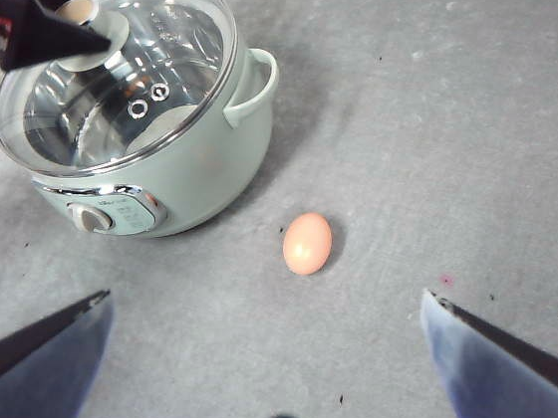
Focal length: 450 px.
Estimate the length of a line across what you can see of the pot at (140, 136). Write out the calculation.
Real size ~ 22.9 cm
Edge pixels: (43, 196), (235, 25)
Size in the image = sqrt((235 - 43)**2 + (196 - 25)**2) = 257 px
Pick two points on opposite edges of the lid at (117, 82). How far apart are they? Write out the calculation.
Real size ~ 13.3 cm
Edge pixels: (82, 3), (150, 153)
Size in the image = sqrt((150 - 82)**2 + (153 - 3)**2) = 165 px
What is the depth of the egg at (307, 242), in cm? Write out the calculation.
Real size ~ 5.5 cm
Edge pixels: (307, 213), (307, 274)
Size in the image = 274 - 213 = 61 px
Distance = focal length * real size / size in the image = 450 * 5.5 / 61 = 40.6 cm
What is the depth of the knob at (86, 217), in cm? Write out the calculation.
Real size ~ 3.4 cm
Edge pixels: (71, 217), (110, 217)
Size in the image = 110 - 71 = 39 px
Distance = focal length * real size / size in the image = 450 * 3.4 / 39 = 39.2 cm
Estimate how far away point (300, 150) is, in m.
0.482
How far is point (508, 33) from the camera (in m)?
0.486
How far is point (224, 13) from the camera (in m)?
0.412
